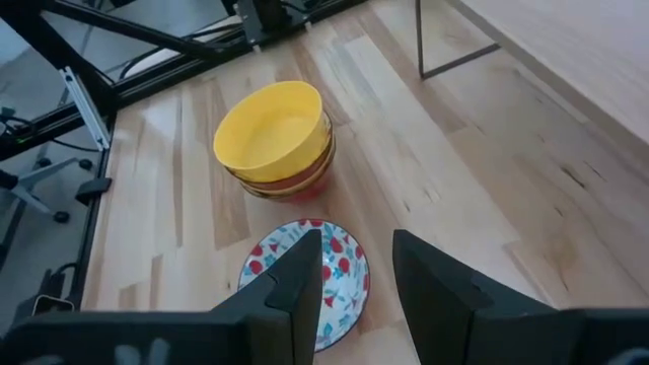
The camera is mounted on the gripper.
aim check on the floral bowl located at (343,274), tolerance 2 inches no
